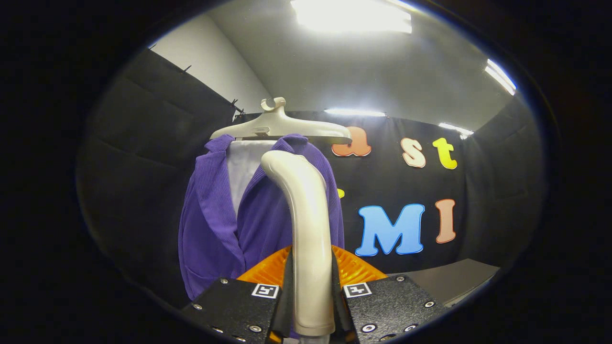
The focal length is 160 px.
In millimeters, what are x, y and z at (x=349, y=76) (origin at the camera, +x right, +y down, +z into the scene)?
(599, -1821, 1890)

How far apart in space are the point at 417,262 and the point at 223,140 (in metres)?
0.978

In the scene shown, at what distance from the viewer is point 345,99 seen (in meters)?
2.548

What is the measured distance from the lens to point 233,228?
0.774 ft

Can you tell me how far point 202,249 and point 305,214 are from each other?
0.283 metres

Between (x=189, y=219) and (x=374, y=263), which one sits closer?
(x=189, y=219)

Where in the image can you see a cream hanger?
[279, 126]

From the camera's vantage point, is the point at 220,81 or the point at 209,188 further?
the point at 220,81

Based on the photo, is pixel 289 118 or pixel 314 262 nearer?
pixel 314 262

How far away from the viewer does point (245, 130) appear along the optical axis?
1.140 ft

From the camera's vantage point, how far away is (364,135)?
0.919 metres

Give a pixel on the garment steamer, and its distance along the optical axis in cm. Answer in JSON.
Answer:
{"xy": [306, 224], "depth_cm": 11.9}

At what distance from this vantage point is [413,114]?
7.916ft

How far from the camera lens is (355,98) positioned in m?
2.465

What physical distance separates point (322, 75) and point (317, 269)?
8.914 ft

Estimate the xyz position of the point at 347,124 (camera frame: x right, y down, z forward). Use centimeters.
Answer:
(24.1, -40.8, 97.3)

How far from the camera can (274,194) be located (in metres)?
0.248

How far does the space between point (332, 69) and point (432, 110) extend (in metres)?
2.066

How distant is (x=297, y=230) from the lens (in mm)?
119

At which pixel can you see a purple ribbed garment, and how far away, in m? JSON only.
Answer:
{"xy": [210, 224], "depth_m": 0.217}
